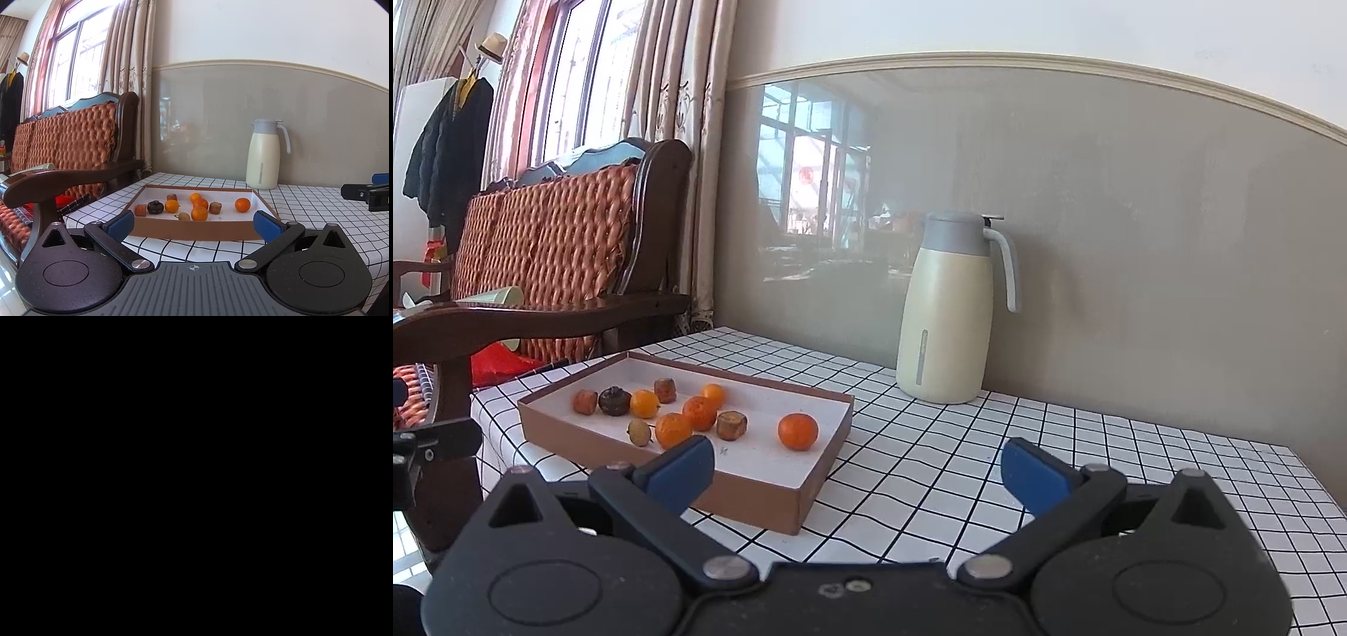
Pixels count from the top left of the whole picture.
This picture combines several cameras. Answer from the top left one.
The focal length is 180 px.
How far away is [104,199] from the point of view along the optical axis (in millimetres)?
508

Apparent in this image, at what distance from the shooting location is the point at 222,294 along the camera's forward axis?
46 mm

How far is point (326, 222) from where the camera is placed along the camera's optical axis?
1.249 ft

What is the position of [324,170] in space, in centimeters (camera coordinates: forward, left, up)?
(69.9, -61.1, -0.9)

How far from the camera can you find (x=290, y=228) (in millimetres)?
85

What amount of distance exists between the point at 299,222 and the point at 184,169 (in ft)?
1.994

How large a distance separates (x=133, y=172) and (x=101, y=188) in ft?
0.602

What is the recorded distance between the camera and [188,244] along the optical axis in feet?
1.081

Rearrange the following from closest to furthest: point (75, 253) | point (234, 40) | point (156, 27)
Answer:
point (75, 253), point (234, 40), point (156, 27)

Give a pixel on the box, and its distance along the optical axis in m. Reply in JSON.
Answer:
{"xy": [195, 230], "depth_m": 0.334}

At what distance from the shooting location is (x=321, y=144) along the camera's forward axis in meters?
0.688

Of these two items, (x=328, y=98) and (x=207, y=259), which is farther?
(x=328, y=98)

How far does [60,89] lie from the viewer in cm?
134.8

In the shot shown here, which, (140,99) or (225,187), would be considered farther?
(140,99)

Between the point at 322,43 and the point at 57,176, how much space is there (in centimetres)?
123.5

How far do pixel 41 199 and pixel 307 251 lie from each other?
0.529 meters

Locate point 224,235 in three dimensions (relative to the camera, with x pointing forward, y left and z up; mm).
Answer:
(338, -58, -132)

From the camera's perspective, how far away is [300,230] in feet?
0.269
